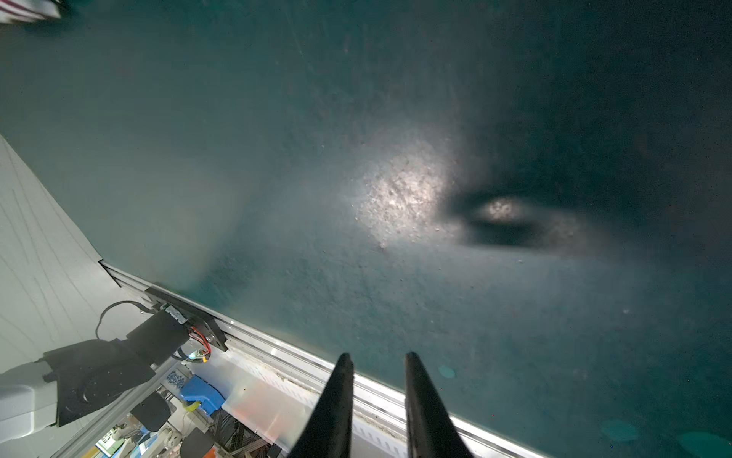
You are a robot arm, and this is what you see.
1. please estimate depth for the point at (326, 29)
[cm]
9.8
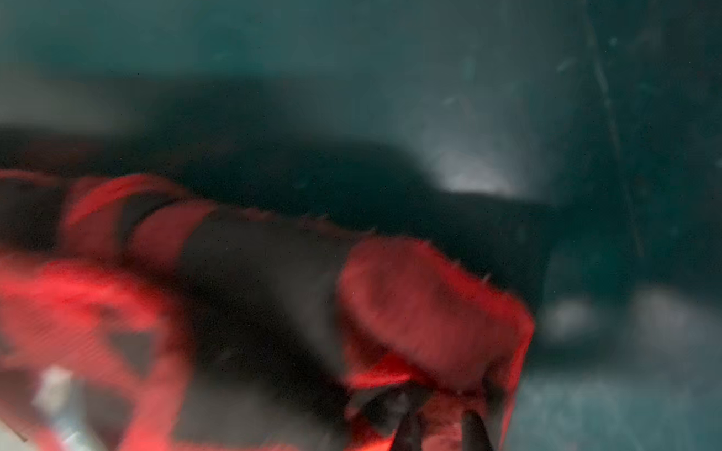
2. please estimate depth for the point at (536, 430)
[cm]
9.5
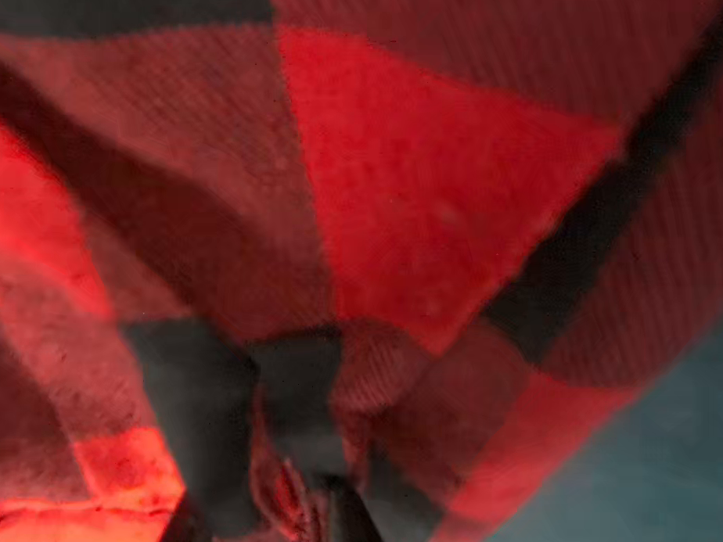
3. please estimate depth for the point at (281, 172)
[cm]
5.5
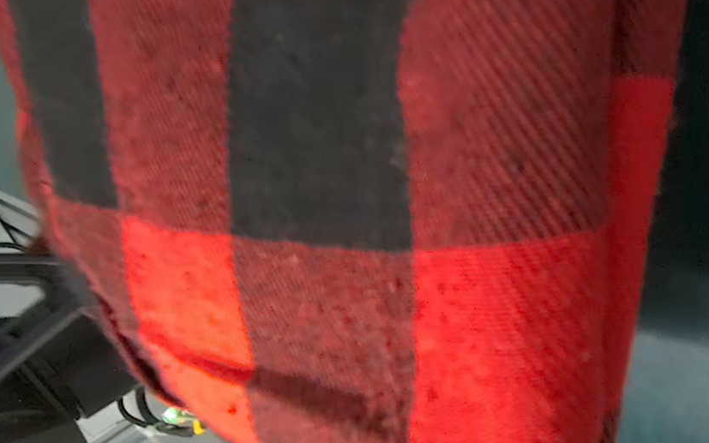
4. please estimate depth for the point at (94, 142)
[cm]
15.1
